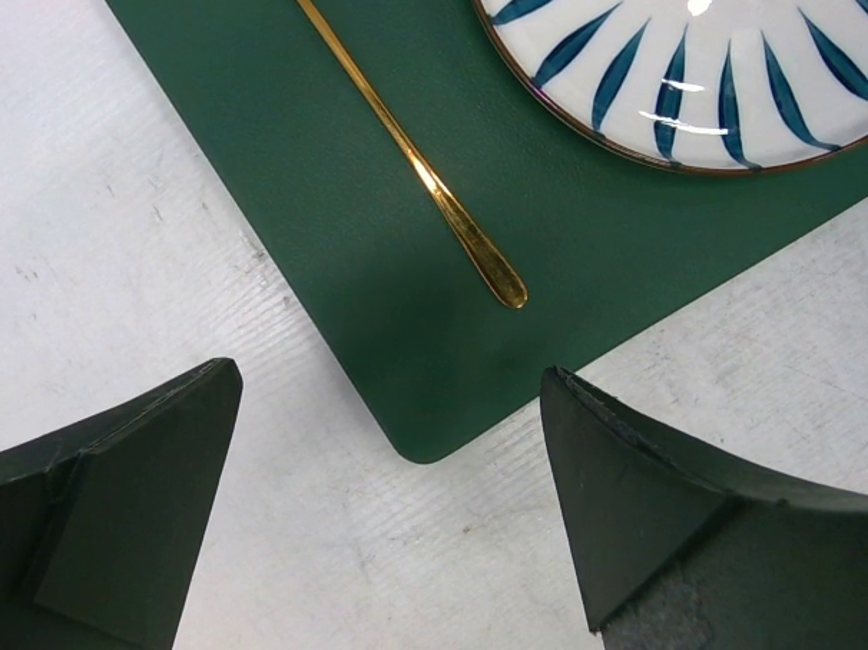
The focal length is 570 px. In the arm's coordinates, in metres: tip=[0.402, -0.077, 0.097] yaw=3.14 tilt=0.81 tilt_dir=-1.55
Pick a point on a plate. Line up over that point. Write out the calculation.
Plate: at (719, 66)
Where the gripper would land: (401, 339)
Error right in the picture: about 0.119 m
Error up in the picture: about 0.104 m
Picture right, in the arm's axes = (cos(yaw), sin(yaw)) = (cos(3.14), sin(3.14)) = (-1.000, 0.002)
Picture up, in the arm's axes = (-sin(yaw), cos(yaw)) = (-0.002, -1.000)
Move = error right * picture right + error up * picture up = 0.119 * (-1.000, 0.002) + 0.104 * (-0.002, -1.000) = (-0.119, -0.104) m
Target = tip + move = (0.402, -0.077) + (-0.119, -0.104) = (0.283, -0.181) m
Distance to move = sqrt((-0.119)^2 + (-0.104)^2) = 0.158 m
Already lined up (within 0.02 m)? 0.158 >= 0.02, so no
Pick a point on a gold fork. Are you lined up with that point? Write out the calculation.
Gold fork: at (474, 241)
Where the gripper would land: (401, 339)
Error right in the picture: about 0.029 m
Error up in the picture: about 0.039 m
Picture right, in the arm's axes = (cos(yaw), sin(yaw)) = (cos(3.14), sin(3.14)) = (-1.000, 0.002)
Picture up, in the arm's axes = (-sin(yaw), cos(yaw)) = (-0.002, -1.000)
Move = error right * picture right + error up * picture up = 0.029 * (-1.000, 0.002) + 0.039 * (-0.002, -1.000) = (-0.029, -0.039) m
Target = tip + move = (0.402, -0.077) + (-0.029, -0.039) = (0.373, -0.116) m
Distance to move = sqrt((-0.029)^2 + (-0.039)^2) = 0.049 m
Lined up (within 0.02 m)? 0.049 >= 0.02, so no
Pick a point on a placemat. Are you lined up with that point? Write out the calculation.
Placemat: at (615, 241)
Where the gripper would land: (401, 339)
Error right in the picture: about 0.084 m
Error up in the picture: about 0.039 m
Picture right, in the arm's axes = (cos(yaw), sin(yaw)) = (cos(3.14), sin(3.14)) = (-1.000, 0.002)
Picture up, in the arm's axes = (-sin(yaw), cos(yaw)) = (-0.002, -1.000)
Move = error right * picture right + error up * picture up = 0.084 * (-1.000, 0.002) + 0.039 * (-0.002, -1.000) = (-0.084, -0.039) m
Target = tip + move = (0.402, -0.077) + (-0.084, -0.039) = (0.318, -0.116) m
Distance to move = sqrt((-0.084)^2 + (-0.039)^2) = 0.093 m
Lined up (within 0.02 m)? 0.093 >= 0.02, so no
